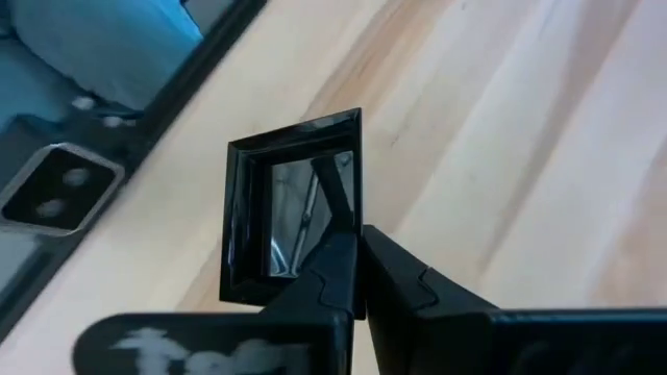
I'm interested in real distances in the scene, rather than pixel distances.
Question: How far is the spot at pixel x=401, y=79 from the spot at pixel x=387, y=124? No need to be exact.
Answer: The distance is about 3 centimetres.

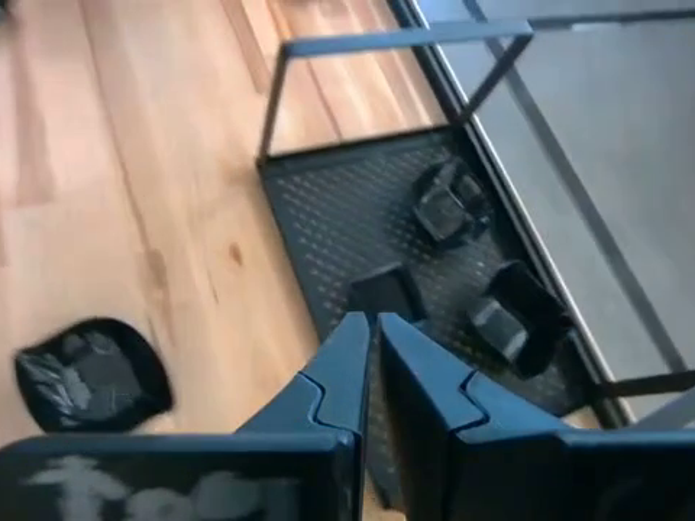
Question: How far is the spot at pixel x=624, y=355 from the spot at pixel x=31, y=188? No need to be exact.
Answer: The distance is about 166 centimetres.

